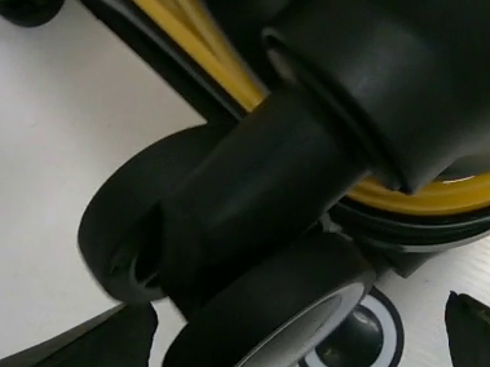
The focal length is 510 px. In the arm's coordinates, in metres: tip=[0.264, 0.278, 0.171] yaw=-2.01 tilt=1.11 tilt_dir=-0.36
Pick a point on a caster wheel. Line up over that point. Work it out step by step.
Caster wheel: pixel (358, 357)
Where the gripper would land: (298, 307)
Offset right in the image: about 0.005 m
Offset up in the image: about -0.014 m
Image right, in the arm's axes = (cos(yaw), sin(yaw)) = (cos(-2.01), sin(-2.01)) = (-0.425, -0.905)
Image up, in the arm's axes = (-sin(yaw), cos(yaw)) = (0.905, -0.425)
Move = offset right * image right + offset up * image up = 0.005 * (-0.425, -0.905) + (-0.014) * (0.905, -0.425) = (-0.015, 0.001) m
New position = tip + move = (0.264, 0.278) + (-0.015, 0.001) = (0.249, 0.279) m
Distance to move = sqrt((-0.015)^2 + 0.001^2) = 0.015 m
Lined up to begin with (within 0.02 m)? 0.015 < 0.02, so yes
